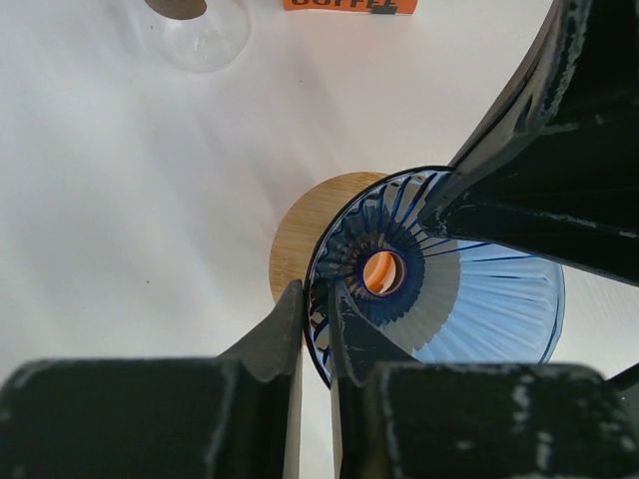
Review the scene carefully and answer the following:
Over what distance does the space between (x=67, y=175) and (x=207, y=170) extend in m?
0.131

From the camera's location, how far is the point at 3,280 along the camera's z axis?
36.2cm

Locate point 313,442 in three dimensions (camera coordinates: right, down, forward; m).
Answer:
(-0.010, 0.195, 0.379)

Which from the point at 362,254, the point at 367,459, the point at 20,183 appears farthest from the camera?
the point at 20,183

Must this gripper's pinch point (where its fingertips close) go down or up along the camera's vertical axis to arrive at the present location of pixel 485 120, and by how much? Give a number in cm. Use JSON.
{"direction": "up", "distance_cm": 5.6}

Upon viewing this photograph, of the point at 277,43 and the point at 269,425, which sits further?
the point at 277,43

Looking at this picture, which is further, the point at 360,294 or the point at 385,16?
the point at 385,16

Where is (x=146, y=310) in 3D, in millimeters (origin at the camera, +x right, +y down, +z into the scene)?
(-168, 65, 369)

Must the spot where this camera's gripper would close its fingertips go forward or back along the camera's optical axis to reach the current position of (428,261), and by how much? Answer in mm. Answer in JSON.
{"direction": "forward", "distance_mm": 50}

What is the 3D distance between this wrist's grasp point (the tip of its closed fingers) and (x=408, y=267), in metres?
0.070

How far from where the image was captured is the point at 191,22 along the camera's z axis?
0.368m

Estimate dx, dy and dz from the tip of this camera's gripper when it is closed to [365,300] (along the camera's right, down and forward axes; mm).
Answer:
(24, 13, 55)

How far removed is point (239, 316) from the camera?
0.374 metres

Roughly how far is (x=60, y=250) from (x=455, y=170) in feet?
1.229

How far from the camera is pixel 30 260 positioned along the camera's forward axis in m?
0.363

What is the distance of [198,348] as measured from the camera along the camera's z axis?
1.220ft

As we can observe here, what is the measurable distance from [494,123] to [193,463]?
0.374 ft

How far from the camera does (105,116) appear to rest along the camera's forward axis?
0.365 m

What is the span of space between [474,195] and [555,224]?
0.084 ft

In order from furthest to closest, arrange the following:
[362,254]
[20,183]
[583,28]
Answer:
1. [20,183]
2. [362,254]
3. [583,28]

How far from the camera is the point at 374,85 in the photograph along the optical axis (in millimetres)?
377

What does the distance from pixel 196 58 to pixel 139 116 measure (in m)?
0.077

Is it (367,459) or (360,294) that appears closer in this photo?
(367,459)

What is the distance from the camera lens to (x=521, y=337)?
0.191m

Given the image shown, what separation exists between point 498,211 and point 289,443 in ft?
0.336

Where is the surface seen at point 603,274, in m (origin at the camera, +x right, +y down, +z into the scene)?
(0.083, 0.010, 0.114)

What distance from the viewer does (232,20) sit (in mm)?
370
